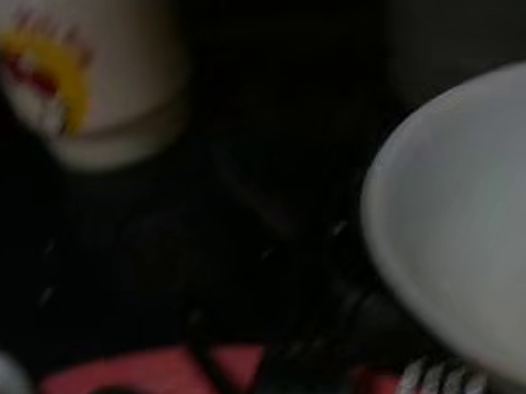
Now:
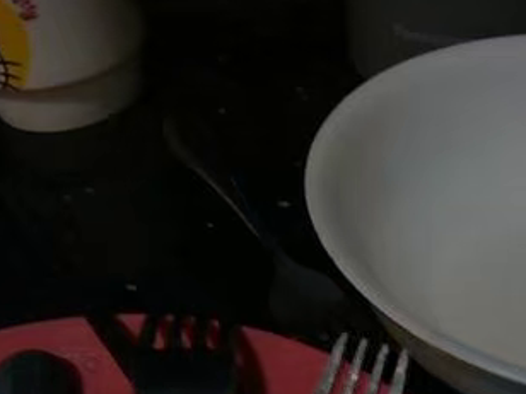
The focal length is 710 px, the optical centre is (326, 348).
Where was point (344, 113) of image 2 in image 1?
[396, 142]
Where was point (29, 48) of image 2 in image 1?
[85, 92]
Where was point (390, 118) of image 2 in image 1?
[440, 143]
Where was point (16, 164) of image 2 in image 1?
[75, 203]
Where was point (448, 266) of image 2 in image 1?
[503, 285]
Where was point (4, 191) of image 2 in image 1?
[66, 230]
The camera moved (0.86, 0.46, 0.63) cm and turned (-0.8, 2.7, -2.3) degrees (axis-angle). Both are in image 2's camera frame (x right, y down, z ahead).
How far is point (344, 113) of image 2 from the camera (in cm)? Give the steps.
Match in image 1: (396, 142)
Lens distortion: small
Corrected for the turn = (396, 142) rotated by (0.8, -2.7, 2.3) degrees = (371, 134)
Disparity in x = 371 - 344 = 27 px
Pixels from centre = 371 - 326 = 45 px
Depth = (focal length · move right - pixels from centre · move ahead) / disparity = (710 · 0.86 - 45 · 0.63) / 27 = (610.6 - 28.35) / 27 = 582.25 / 27 = 21.6 cm
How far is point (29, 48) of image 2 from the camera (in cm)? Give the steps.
Match in image 1: (85, 92)
Lens distortion: small
Corrected for the turn = (85, 92) rotated by (0.8, -2.7, 2.3) degrees = (57, 66)
Disparity in x = 57 - 29 = 28 px
Pixels from centre = 57 - 326 = -269 px
Depth = (focal length · move right - pixels from centre · move ahead) / disparity = (710 · 0.86 - (-269) · 0.63) / 28 = (610.6 - (-169.47)) / 28 = 780.07 / 28 = 27.9 cm
